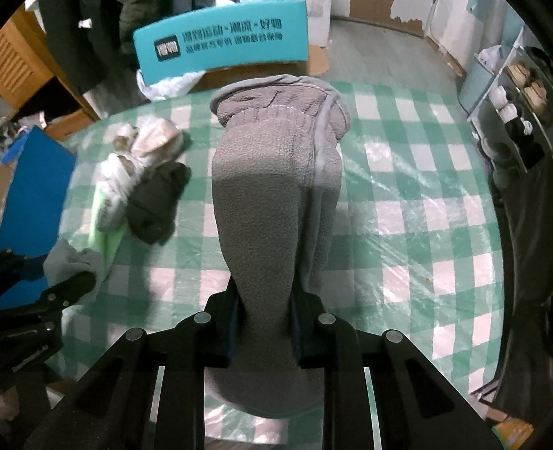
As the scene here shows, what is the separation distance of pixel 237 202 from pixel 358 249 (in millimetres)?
149

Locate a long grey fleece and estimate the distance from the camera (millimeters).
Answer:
(274,188), 95 millimeters

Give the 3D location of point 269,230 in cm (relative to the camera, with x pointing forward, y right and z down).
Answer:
(9.4, -0.3, 0.2)

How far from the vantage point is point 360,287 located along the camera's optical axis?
0.195m

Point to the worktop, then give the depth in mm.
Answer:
(420,203), 207 mm

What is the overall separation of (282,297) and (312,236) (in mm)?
35

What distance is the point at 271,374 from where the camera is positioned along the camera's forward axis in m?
0.097

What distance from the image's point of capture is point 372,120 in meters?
0.231

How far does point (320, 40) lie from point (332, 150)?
1078 millimetres

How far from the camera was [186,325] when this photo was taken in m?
0.072

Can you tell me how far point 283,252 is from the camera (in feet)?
0.312

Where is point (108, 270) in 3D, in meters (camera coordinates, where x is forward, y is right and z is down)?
(0.202, -0.193, 0.054)

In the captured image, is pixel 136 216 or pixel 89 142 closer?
pixel 136 216

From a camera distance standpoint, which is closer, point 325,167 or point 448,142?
point 325,167

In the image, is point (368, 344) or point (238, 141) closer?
point (368, 344)

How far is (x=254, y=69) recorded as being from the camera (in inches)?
14.76

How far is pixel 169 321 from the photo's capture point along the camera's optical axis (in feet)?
0.626

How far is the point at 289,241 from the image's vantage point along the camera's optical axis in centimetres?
9.7

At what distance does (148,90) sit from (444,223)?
56.1 centimetres
